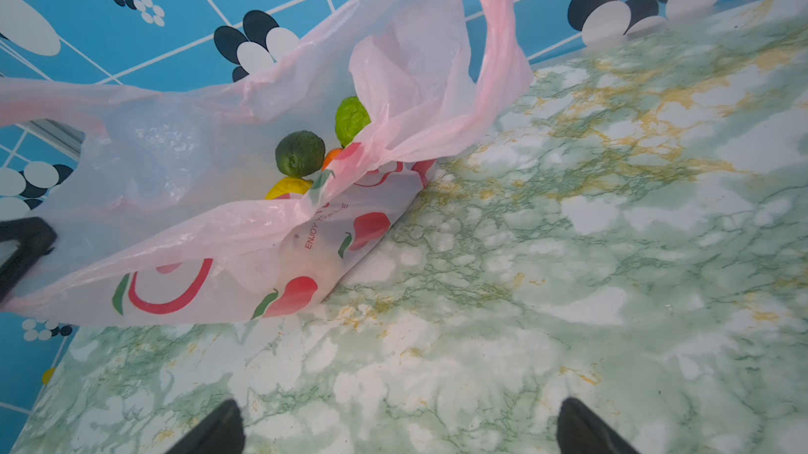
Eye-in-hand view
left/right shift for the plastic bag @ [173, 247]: Left by 13.8 centimetres.
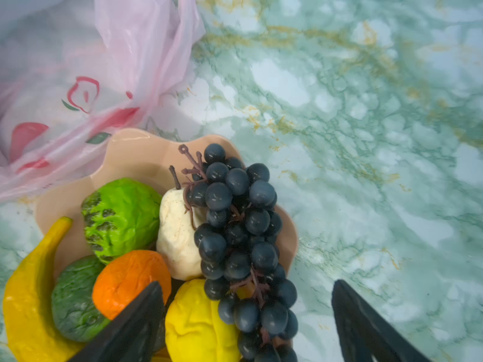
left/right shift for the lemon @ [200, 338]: Left by 3.2 centimetres.
